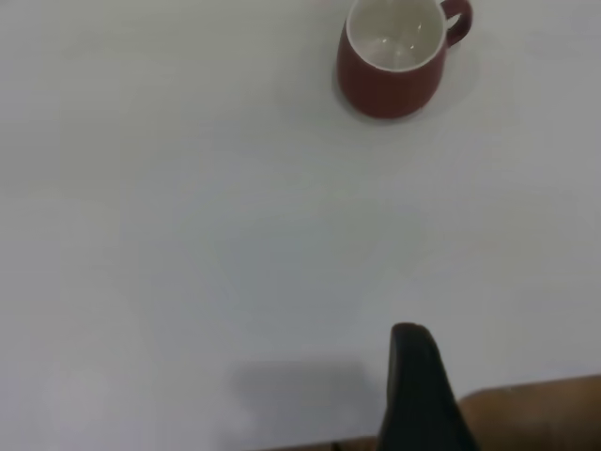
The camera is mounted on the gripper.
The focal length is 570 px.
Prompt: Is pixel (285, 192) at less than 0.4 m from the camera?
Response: Nope.

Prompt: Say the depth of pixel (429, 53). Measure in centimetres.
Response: 49.1 cm.

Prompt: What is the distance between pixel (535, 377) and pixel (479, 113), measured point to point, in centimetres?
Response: 23.3 cm.

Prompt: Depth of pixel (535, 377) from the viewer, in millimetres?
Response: 470 mm.

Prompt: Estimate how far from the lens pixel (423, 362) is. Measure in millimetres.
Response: 104 mm.

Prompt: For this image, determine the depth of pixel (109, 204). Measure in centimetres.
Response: 52.3 cm.

